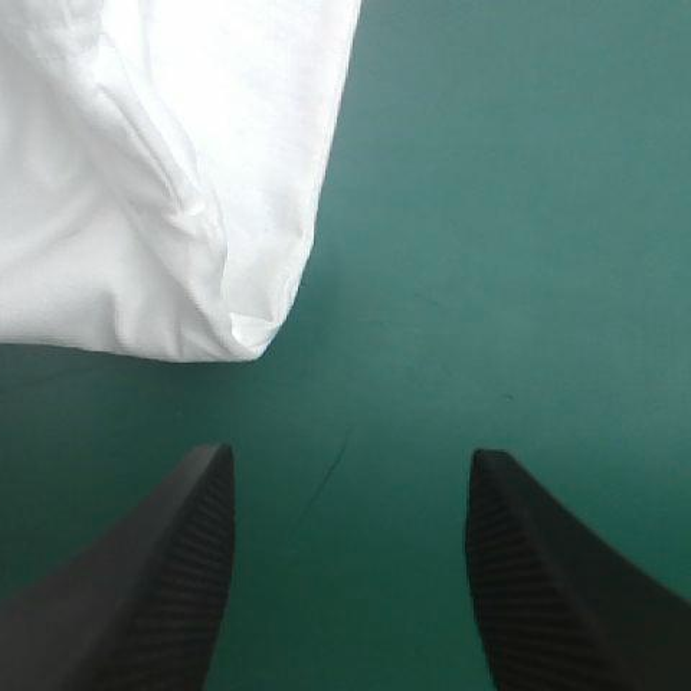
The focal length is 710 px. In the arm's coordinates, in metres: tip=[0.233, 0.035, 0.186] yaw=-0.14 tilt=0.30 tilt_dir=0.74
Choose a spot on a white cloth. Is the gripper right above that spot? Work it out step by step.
White cloth: pixel (107, 164)
Where the gripper would land: (282, 367)
Error right in the image ≈ -0.047 m
Error up in the image ≈ 0.060 m
Image right, in the arm's axes = (cos(yaw), sin(yaw)) = (cos(-0.14), sin(-0.14)) = (0.990, -0.140)
Image up, in the arm's axes = (-sin(yaw), cos(yaw)) = (0.140, 0.990)
Move = error right · image right + error up · image up = -0.047 · (0.990, -0.140) + 0.060 · (0.140, 0.990) = (-0.038, 0.066) m
Goal = tip + move = (0.233, 0.035) + (-0.038, 0.066) = (0.195, 0.101) m
Distance to move = √((-0.038)² + 0.066²) = 0.076 m
Lined up (within 0.02 m)? 0.076 ≥ 0.02, so no
